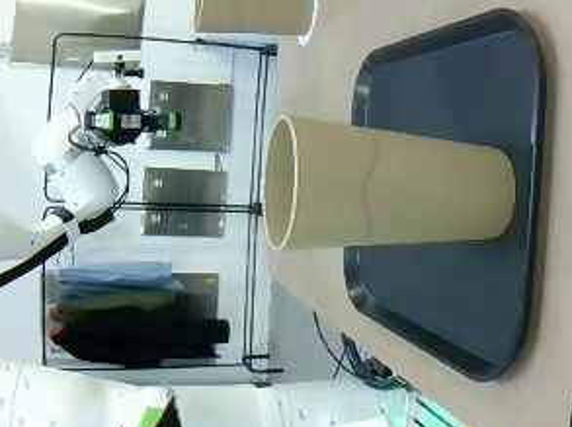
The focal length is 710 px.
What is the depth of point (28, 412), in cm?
84.0
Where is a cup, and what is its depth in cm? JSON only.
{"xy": [344, 184], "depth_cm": 42.1}
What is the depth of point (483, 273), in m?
0.515
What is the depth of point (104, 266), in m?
3.916
